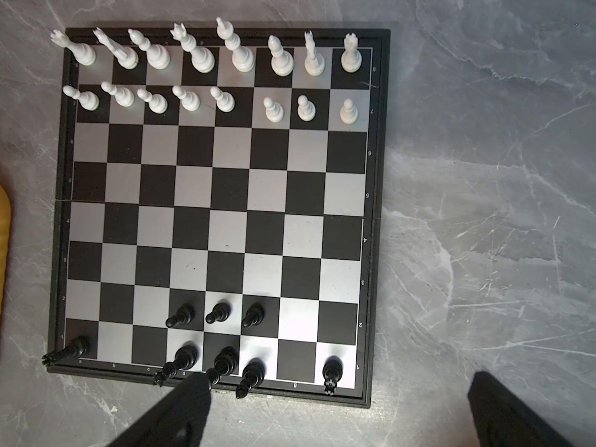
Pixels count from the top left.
What is the two-direction offset between the gripper axis and the board seen at <221, 199>? Round it. Say it as you would aloud.

left by eleven centimetres and up by zero centimetres

Robot self-check: advance 30 centimetres in gripper direction; still short of the board seen at <221, 199>? True or false?

false

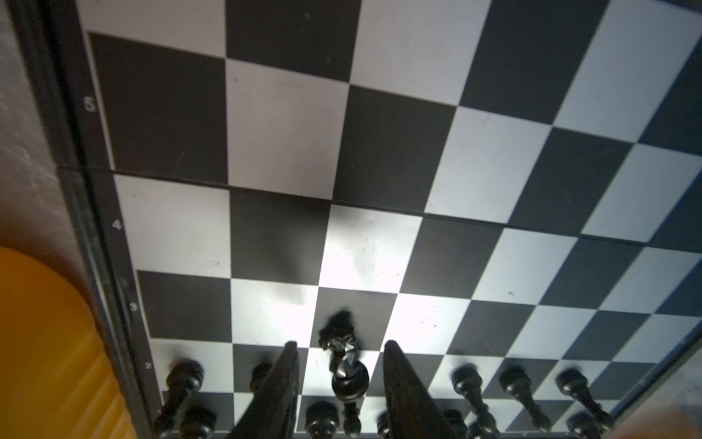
What is the two-direction offset between the gripper axis and the black knight seen at <344, 365>? Round it. Say it as you would aloud.

right by zero centimetres and down by two centimetres

